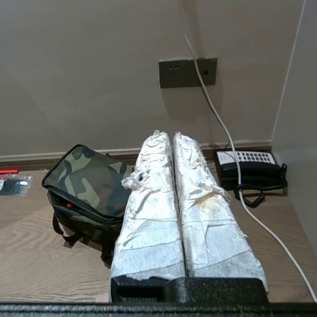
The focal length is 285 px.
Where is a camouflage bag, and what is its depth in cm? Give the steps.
Pixel: (86, 185)
Endpoints: (69, 243), (97, 152)
Span in the image = √((97 - 69)² + (243 - 152)²) = 95 px
Physical span ≈ 29.9 cm
Depth = focal length × physical span / span in the image = 285 × 29.9 / 95 = 89.7 cm
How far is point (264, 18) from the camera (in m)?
0.778
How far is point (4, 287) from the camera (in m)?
0.791
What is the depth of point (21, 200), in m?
1.035
